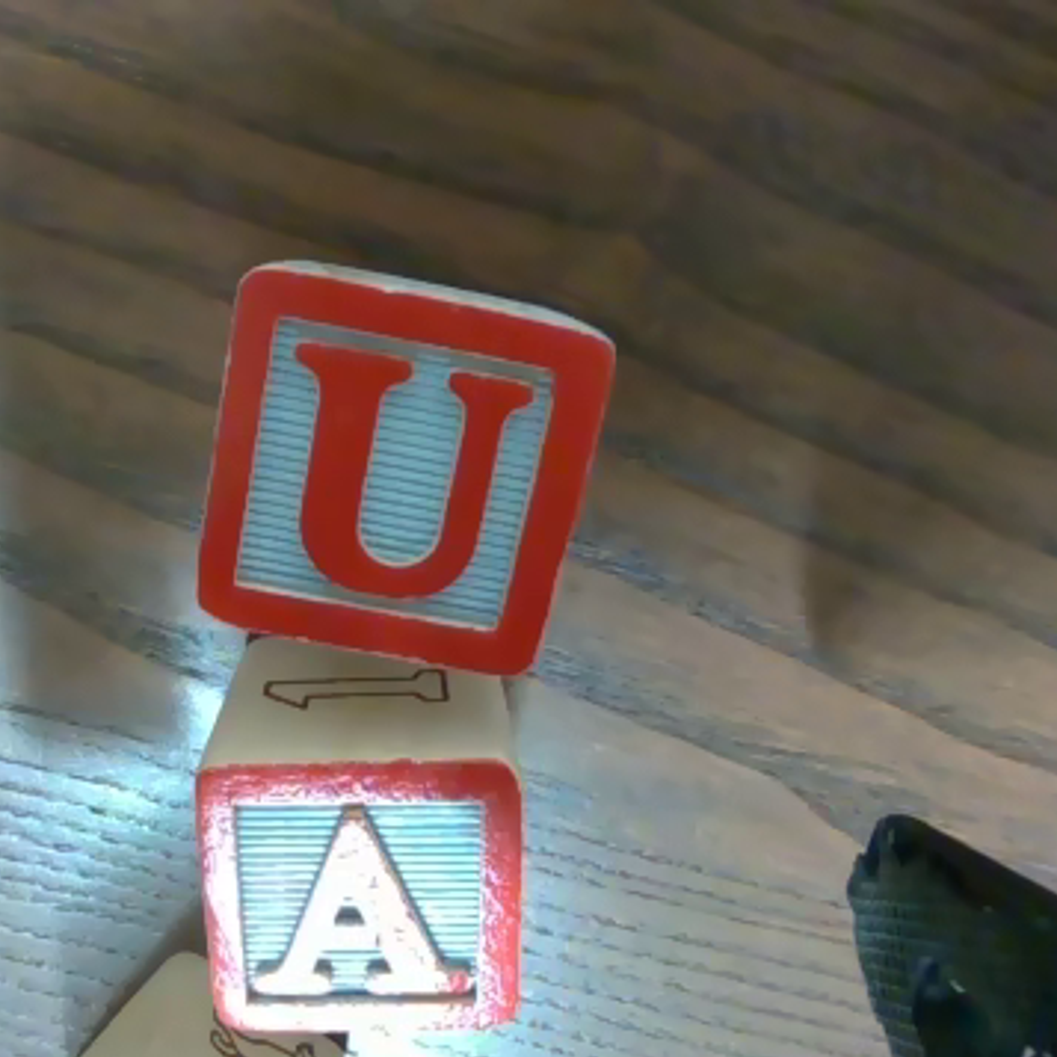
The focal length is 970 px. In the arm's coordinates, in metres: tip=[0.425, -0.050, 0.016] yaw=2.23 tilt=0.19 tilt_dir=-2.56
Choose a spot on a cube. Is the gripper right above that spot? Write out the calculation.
Cube: pixel (356, 895)
Spot straight below the gripper: (377, 874)
Error right in the image ≈ -0.002 m
Error up in the image ≈ 0.001 m
Image right, in the arm's axes = (cos(yaw), sin(yaw)) = (cos(2.23), sin(2.23)) = (-0.612, 0.790)
Image up, in the arm's axes = (-sin(yaw), cos(yaw)) = (-0.790, -0.612)
Move = error right × image right + error up × image up = -0.002 × (-0.612, 0.790) + 0.001 × (-0.790, -0.612) = (0.000, -0.002) m
New position = tip + move = (0.425, -0.050) + (0.000, -0.002) = (0.425, -0.052) m
Distance to move = √(0.000² + (-0.002)²) = 0.002 m
Lined up (within 0.02 m)? 0.002 < 0.02, so yes
